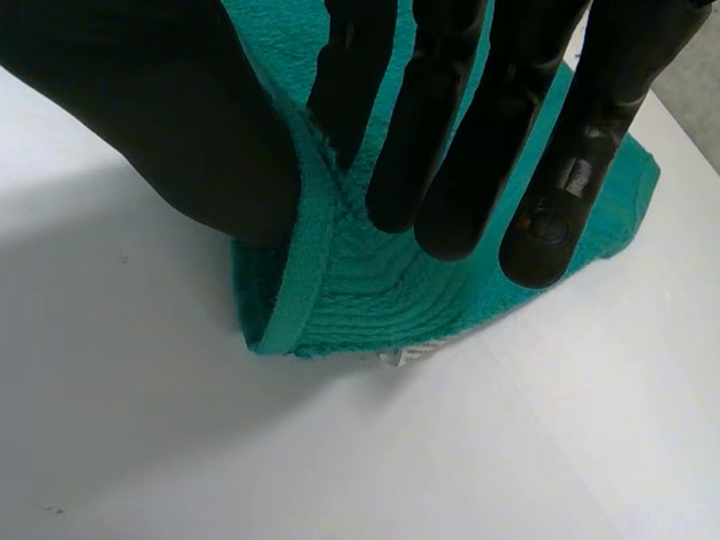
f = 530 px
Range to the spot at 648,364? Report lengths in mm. Estimated at 267 mm.
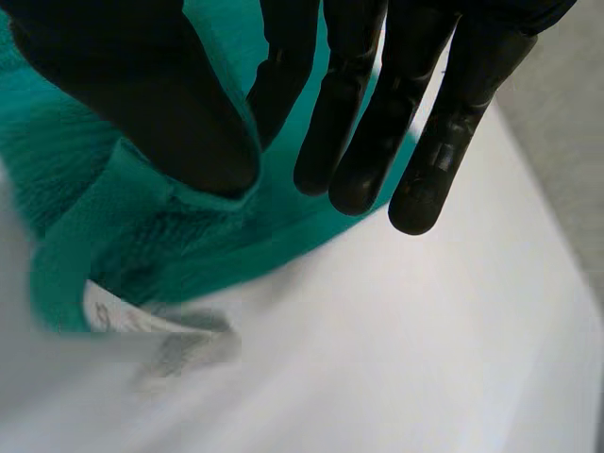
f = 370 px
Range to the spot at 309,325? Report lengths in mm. Estimated at 208 mm.
